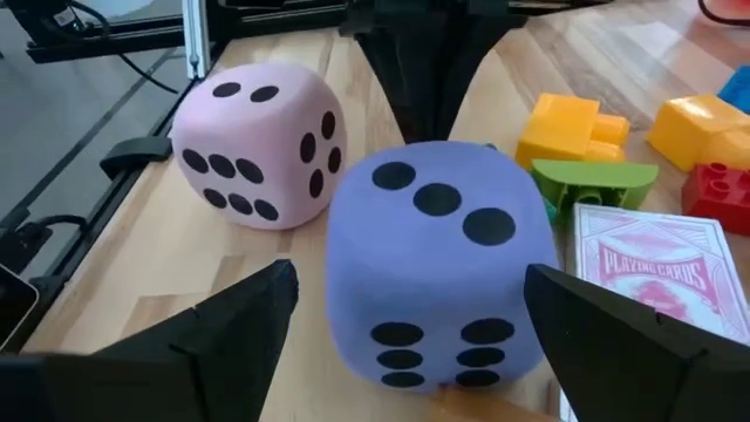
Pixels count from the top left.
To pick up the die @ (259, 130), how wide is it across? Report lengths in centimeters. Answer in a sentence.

The die @ (259, 130) measures 10.2 cm across.

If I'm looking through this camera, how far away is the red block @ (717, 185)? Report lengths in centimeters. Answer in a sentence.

The estimated depth of the red block @ (717, 185) from the camera is 20.3 cm.

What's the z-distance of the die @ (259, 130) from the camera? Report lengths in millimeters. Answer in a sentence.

From the viewpoint of this photo, the die @ (259, 130) is 194 mm away.

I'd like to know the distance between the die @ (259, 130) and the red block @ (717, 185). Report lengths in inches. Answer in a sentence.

A straight line from the die @ (259, 130) to the red block @ (717, 185) would be 9.6 in long.

